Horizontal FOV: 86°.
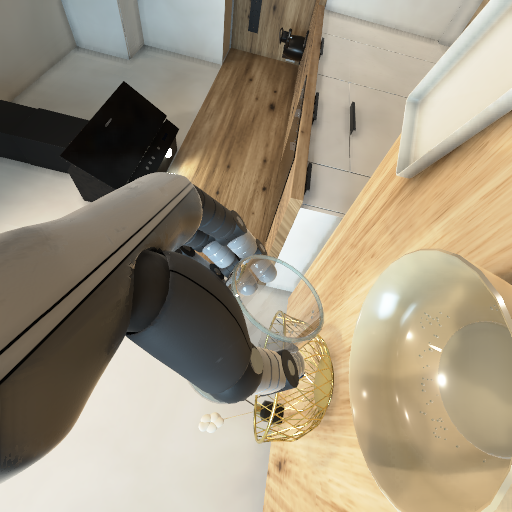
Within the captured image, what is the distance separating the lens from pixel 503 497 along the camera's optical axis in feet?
0.44

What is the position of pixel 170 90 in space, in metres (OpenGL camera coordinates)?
(-0.626, 1.212, -2.014)

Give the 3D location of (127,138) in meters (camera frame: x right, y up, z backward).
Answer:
(-0.631, 0.577, -1.350)

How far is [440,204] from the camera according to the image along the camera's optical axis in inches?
14.11

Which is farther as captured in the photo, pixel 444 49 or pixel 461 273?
pixel 444 49

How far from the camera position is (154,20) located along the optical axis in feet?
6.95

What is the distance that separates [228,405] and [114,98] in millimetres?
1516

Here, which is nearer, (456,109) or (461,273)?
(461,273)

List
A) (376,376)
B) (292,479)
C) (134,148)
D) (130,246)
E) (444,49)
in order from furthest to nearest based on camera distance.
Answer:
(444,49) > (134,148) > (292,479) > (376,376) > (130,246)

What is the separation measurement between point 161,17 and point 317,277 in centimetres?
243.8

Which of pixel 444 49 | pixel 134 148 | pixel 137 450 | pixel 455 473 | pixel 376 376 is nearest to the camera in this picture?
pixel 455 473

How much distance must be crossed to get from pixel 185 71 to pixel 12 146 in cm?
137.3

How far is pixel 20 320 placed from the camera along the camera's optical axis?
64mm

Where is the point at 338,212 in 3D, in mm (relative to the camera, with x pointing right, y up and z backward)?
(256, 135, -853)

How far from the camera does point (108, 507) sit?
85.7 cm

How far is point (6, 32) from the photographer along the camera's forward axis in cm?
157.8

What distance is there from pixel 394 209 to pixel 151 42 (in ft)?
8.76

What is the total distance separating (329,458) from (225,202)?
1275mm

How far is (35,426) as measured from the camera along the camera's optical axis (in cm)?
6.6

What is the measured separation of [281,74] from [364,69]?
1.20 metres

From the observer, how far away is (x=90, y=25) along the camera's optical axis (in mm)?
1970

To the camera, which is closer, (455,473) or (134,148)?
(455,473)

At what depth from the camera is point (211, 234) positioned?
20.8 centimetres
